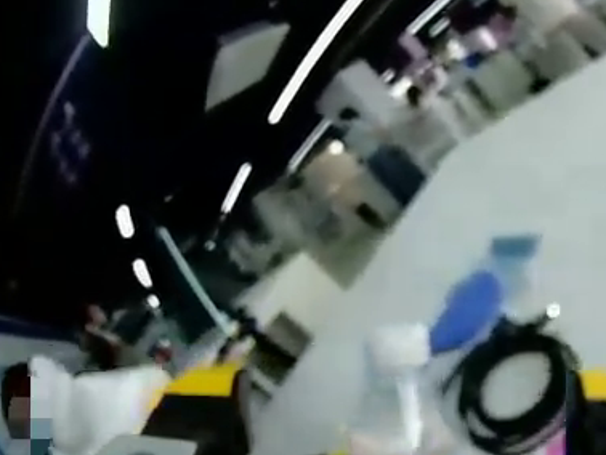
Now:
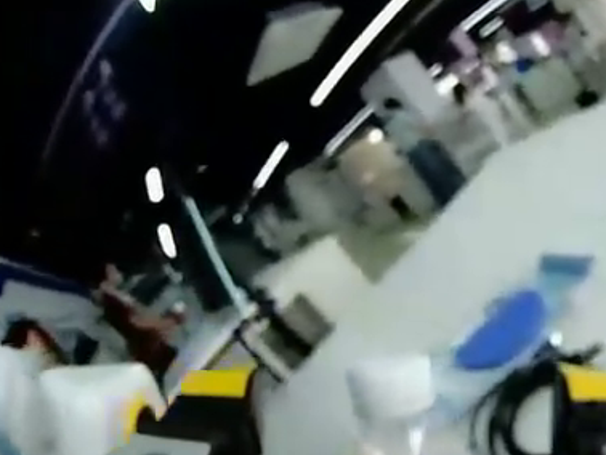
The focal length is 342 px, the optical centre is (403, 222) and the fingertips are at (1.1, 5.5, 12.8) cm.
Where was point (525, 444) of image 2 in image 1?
[491, 411]
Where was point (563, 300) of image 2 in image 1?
[515, 277]
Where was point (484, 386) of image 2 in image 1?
[451, 366]
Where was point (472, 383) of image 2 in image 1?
[439, 365]
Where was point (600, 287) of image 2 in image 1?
[548, 261]
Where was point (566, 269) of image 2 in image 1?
[516, 250]
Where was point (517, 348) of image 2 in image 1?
[477, 326]
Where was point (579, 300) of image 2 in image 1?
[529, 275]
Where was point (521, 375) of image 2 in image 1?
[483, 350]
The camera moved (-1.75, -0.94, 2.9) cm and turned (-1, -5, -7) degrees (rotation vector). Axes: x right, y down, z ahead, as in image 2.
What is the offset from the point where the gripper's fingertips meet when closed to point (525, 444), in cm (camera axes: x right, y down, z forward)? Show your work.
In image 1: (491, 411)
Lens distortion: too large to triangulate
Depth ≈ 20.2 cm
Right of the camera ≈ 9.0 cm
Down from the camera ≈ 16.5 cm
From the fingertips = (right, down, depth) − fingertips = (9.0, 16.5, 20.2) − (1.1, 5.5, 12.8) = (7.9, 11.0, 7.4) cm
Between the fingers? no
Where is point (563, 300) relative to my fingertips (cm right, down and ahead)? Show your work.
In image 1: (515, 277)
Lens distortion: too large to triangulate
Depth ≈ 29.8 cm
Right of the camera ≈ 15.4 cm
Down from the camera ≈ 7.6 cm
From the fingertips = (right, down, depth) − fingertips = (15.4, 7.6, 29.8) − (1.1, 5.5, 12.8) = (14.3, 2.1, 17.0) cm
Between the fingers? no
